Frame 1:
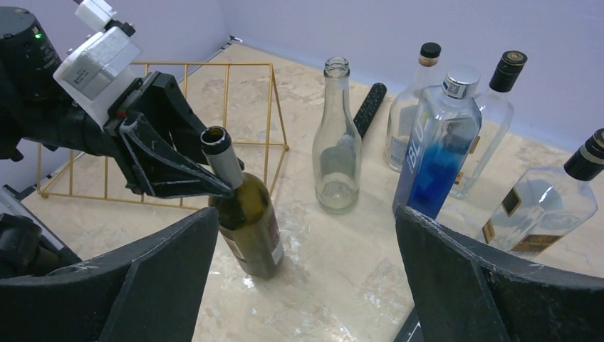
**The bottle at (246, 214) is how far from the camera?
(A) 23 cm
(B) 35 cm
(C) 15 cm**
(B)

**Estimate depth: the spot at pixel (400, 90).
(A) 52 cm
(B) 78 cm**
(B)

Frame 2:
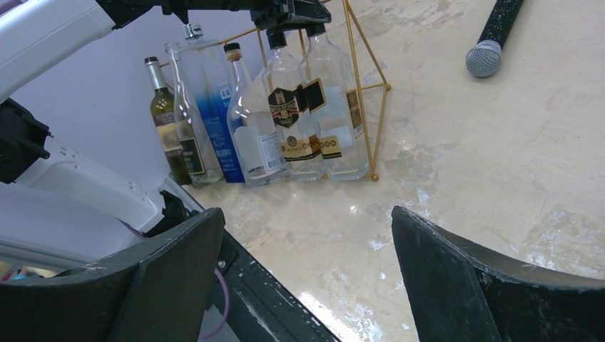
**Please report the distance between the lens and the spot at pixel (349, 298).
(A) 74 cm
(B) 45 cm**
(B)

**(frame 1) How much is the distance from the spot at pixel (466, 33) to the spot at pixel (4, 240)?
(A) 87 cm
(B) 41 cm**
(A)

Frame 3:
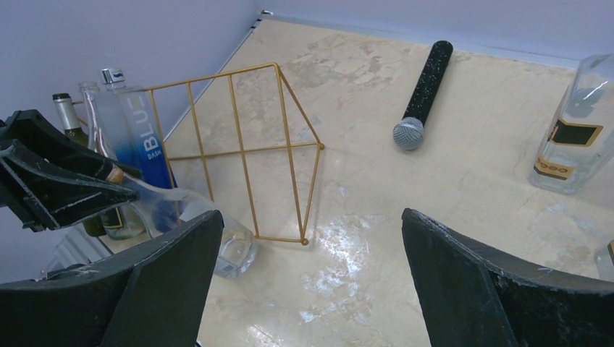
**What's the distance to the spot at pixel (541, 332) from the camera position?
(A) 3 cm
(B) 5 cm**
(B)

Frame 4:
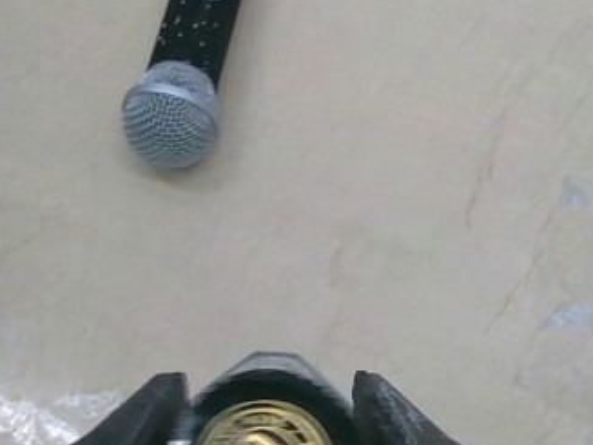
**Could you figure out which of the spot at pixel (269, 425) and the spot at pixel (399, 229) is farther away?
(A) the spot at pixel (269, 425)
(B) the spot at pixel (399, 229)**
(B)

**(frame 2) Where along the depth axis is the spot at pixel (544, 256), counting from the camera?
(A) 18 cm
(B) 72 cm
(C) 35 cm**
(C)

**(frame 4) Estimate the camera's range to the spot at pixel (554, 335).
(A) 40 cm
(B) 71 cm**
(A)

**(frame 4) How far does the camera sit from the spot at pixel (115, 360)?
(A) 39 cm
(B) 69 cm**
(A)

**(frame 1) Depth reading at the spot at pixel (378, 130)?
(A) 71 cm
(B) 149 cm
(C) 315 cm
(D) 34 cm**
(A)

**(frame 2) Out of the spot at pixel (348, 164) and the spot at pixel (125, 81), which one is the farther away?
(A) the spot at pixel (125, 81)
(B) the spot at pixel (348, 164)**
(A)

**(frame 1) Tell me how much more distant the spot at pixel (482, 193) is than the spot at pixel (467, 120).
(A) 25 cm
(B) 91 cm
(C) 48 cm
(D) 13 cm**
(A)

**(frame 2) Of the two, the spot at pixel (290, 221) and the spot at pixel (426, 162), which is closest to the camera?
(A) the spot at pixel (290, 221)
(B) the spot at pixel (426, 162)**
(B)

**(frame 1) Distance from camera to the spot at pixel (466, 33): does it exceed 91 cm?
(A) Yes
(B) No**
(B)

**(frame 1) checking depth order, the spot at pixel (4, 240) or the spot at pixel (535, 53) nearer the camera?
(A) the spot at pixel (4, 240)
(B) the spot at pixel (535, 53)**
(A)

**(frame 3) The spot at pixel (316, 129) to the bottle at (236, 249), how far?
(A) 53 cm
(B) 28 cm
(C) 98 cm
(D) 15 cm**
(B)

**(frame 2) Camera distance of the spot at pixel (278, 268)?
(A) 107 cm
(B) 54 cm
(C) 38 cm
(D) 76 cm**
(B)

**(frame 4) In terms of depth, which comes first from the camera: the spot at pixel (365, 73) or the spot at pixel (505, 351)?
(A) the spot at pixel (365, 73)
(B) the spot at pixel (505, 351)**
(B)

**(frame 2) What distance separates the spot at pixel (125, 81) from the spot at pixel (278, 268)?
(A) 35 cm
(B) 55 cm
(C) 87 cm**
(B)

